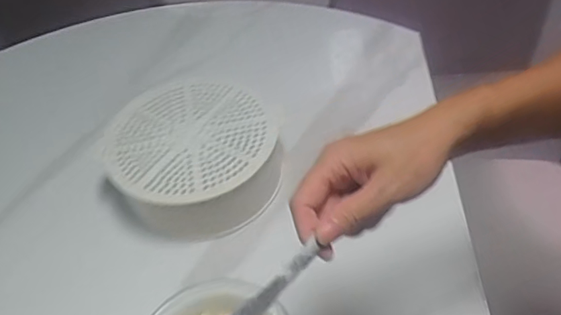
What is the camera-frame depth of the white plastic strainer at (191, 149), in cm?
76.2
